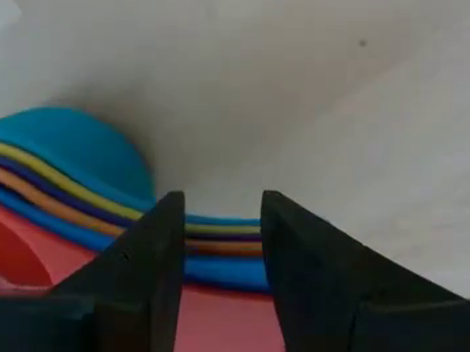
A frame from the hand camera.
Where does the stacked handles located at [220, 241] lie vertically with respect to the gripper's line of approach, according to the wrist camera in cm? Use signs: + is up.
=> -0.7
